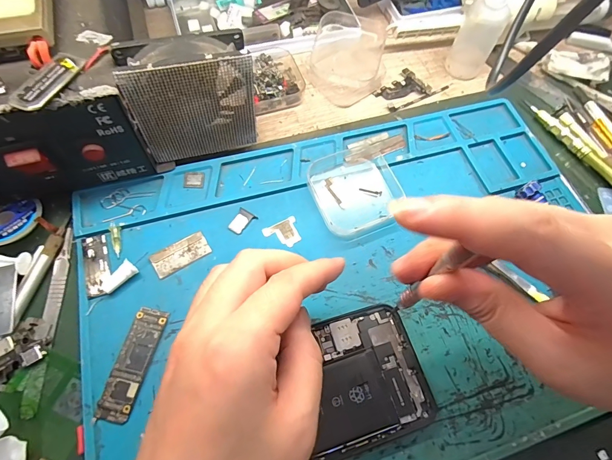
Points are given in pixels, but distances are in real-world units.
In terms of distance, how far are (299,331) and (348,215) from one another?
4.50 inches

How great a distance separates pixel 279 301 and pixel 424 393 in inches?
4.83

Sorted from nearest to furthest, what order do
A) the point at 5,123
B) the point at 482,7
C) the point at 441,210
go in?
the point at 441,210 < the point at 5,123 < the point at 482,7

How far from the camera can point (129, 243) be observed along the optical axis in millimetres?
240

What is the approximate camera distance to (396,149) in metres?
0.293

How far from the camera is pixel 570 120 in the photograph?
303 mm

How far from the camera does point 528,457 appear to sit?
20.3 centimetres

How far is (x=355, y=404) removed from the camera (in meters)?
0.203

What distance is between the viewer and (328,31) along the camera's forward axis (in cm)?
32.6

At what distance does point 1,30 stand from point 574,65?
446 mm

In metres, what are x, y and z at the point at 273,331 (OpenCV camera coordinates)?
(-0.013, 0.042, 0.143)

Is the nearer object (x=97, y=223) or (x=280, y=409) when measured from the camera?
(x=280, y=409)

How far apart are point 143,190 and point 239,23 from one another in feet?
0.662

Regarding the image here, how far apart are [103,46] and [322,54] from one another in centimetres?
20.2

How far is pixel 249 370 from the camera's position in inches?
5.11

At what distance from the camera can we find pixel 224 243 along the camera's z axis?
24.7 centimetres

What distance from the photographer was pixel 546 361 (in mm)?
140

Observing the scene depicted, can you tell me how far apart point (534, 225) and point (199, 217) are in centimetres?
20.8

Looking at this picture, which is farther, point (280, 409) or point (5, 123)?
point (5, 123)

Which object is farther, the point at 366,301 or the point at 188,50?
the point at 366,301

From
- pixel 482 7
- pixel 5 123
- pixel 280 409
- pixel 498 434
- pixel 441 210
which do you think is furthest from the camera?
pixel 482 7

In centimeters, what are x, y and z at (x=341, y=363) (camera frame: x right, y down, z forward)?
(2.2, 8.2, 21.2)

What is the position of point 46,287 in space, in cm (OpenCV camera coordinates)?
(-16.9, 3.8, 22.5)
